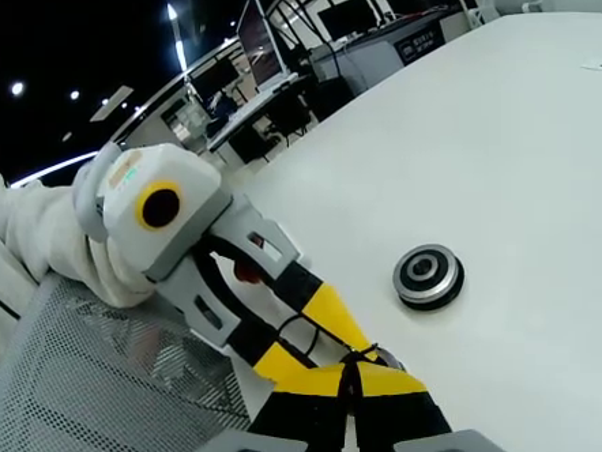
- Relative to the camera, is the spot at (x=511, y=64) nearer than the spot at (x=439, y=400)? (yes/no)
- No.
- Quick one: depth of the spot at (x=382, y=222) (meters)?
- Roughly 0.246 metres.
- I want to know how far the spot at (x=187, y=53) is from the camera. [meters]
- Roughly 3.794 metres.
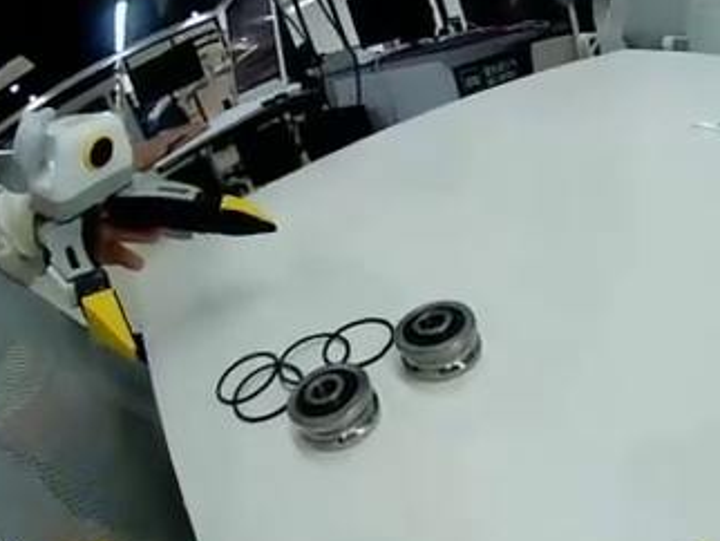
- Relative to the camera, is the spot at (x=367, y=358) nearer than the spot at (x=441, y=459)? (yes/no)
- No.
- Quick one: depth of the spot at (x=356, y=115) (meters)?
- Roughly 2.257 metres.
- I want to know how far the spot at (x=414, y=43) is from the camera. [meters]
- Roughly 2.325 metres.
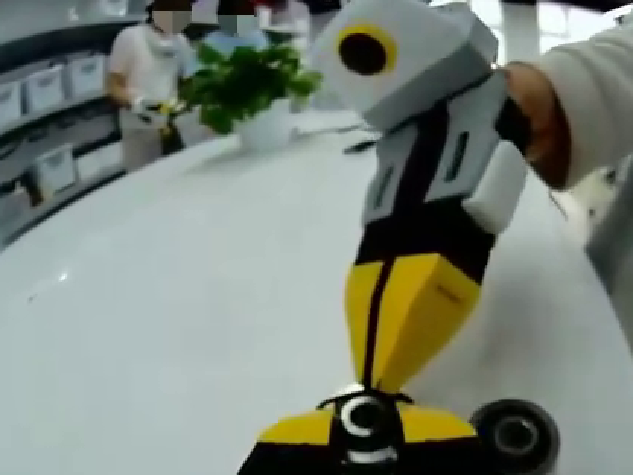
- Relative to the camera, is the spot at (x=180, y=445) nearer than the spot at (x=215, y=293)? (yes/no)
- Yes.
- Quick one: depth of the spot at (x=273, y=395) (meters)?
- Roughly 0.153 metres.
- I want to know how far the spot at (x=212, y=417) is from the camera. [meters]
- Roughly 0.143 metres.
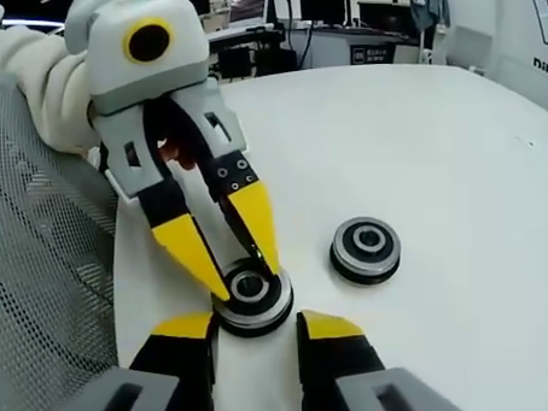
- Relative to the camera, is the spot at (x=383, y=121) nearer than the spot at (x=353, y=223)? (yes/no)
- No.
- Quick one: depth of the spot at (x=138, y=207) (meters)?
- Roughly 0.208 metres.
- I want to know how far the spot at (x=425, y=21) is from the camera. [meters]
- Roughly 1.310 metres.
